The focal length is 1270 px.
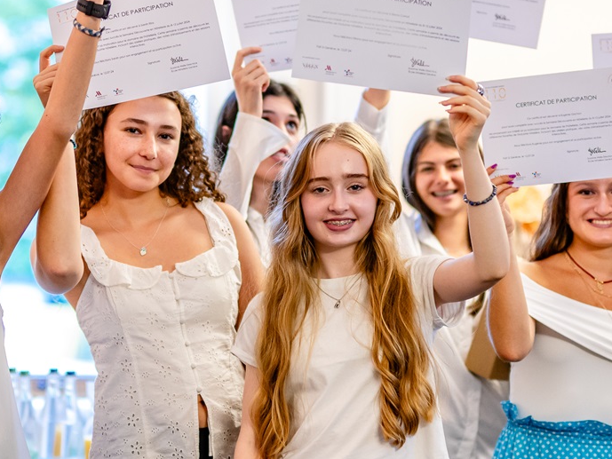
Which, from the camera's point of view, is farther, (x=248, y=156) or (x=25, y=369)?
(x=25, y=369)

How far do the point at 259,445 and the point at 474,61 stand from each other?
3.47 metres

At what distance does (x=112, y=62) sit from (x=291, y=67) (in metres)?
0.43

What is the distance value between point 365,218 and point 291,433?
43 cm

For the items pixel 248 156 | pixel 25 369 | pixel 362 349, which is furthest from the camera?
pixel 25 369

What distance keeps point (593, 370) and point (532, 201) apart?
2.61 m

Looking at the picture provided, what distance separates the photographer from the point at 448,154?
3.15 metres

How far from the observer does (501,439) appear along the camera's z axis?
2610 millimetres

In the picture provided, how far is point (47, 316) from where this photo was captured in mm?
5297

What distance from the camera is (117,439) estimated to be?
8.00ft

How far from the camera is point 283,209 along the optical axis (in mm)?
2482

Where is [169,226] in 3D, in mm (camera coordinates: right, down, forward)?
(-284, -6, 2623)

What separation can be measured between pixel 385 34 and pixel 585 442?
0.87m

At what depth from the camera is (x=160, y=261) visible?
2546mm

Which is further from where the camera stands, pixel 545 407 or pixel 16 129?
pixel 16 129

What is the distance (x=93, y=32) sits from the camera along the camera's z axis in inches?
89.7

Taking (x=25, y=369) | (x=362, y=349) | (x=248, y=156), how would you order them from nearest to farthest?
(x=362, y=349)
(x=248, y=156)
(x=25, y=369)

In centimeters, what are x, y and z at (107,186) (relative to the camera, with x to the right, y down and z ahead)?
(-43, -9, 271)

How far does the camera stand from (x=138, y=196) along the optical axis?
266 cm

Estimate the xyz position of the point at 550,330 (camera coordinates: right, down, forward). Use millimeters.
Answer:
(478, 198, 2553)

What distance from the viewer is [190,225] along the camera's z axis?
104 inches

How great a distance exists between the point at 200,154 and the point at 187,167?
0.04 m

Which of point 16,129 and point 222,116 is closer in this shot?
point 222,116
